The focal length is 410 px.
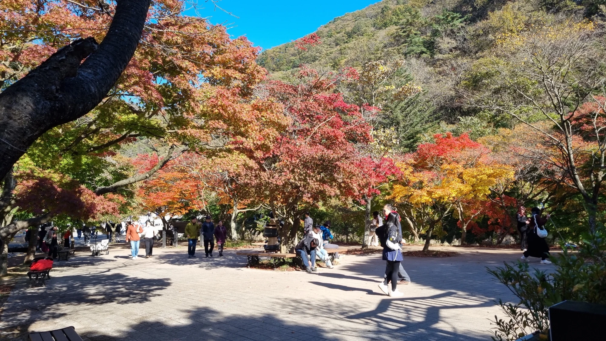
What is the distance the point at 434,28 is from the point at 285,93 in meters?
37.7

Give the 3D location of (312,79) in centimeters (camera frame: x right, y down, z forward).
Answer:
(41, -395, 1775)

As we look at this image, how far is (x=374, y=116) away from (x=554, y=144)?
7.60 meters

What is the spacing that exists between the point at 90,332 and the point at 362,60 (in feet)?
141

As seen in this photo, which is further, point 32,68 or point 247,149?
point 247,149

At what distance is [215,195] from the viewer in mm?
28578

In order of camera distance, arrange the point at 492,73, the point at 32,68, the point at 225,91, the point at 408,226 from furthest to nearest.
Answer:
1. the point at 492,73
2. the point at 408,226
3. the point at 225,91
4. the point at 32,68

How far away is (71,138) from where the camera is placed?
10.4m

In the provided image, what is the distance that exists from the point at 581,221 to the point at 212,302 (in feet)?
46.1

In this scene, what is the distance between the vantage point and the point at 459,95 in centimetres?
3325

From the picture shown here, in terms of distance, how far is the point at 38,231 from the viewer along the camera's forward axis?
1773 cm

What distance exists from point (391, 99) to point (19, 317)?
2975 cm

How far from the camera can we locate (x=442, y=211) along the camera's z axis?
20453mm

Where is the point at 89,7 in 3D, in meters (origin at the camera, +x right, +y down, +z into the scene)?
(-2.54, -1.94, 4.89)

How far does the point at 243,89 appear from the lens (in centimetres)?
1298

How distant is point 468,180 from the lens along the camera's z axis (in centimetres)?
1560

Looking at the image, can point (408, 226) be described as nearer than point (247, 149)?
No

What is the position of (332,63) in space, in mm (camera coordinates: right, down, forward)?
(3640, -13177, 50500)

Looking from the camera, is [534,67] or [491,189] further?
[491,189]

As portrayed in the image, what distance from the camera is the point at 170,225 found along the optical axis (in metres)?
32.6

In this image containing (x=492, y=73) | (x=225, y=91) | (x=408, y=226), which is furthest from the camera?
(x=492, y=73)

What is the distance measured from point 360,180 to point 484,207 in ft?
35.4

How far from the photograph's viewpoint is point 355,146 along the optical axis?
747 inches
